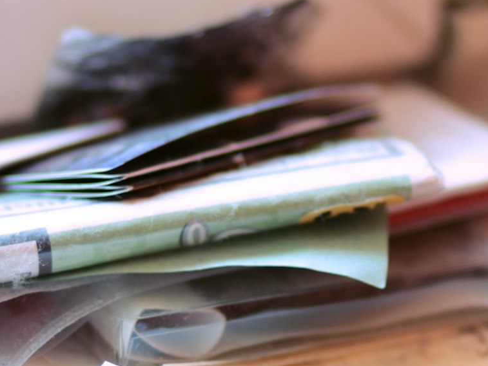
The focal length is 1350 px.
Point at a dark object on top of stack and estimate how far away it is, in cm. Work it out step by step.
Position in the image: (167, 67)
Edges: (42, 98), (316, 13)
Apparent size = sqrt((316 - 42)**2 + (98 - 13)**2) = 287 px
Actual size ~ 7.5 cm
Depth = focal length * actual size / apparent size = 1350 * 7.5 / 287 = 35.3 cm
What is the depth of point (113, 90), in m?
0.353
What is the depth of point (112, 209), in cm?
29.4
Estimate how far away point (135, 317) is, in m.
0.291
